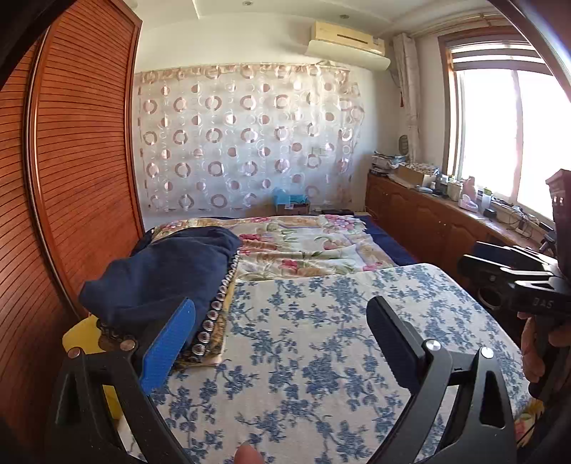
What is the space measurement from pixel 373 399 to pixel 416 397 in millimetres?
236

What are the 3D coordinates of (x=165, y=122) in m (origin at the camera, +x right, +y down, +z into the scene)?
(-1.038, -1.055, 1.589)

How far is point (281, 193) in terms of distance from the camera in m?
2.05

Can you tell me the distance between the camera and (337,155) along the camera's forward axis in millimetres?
1999

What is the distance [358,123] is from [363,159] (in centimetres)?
38.5

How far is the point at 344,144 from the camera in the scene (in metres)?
1.96

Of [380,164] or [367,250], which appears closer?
[367,250]

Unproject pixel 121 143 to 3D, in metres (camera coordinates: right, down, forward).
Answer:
(-0.787, -0.479, 0.805)

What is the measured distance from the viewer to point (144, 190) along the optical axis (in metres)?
1.81

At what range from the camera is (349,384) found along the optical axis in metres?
0.23

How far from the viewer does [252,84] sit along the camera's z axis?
1.60 m

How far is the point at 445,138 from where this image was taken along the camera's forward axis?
1.41 metres

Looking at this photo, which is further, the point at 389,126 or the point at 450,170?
the point at 389,126

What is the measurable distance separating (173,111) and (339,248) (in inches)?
70.52

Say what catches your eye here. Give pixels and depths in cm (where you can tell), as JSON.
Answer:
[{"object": "cluttered wooden cabinet", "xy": [428, 221], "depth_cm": 139.4}, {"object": "flowered quilt", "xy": [303, 246], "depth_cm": 115.2}, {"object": "folded navy garment", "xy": [167, 271], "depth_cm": 27.7}, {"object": "yellow plush toy", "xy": [82, 336]}, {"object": "slatted wooden wardrobe", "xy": [71, 178]}]

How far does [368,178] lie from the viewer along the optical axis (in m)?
2.15

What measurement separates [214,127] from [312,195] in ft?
3.74

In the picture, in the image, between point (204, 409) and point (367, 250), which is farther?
point (367, 250)
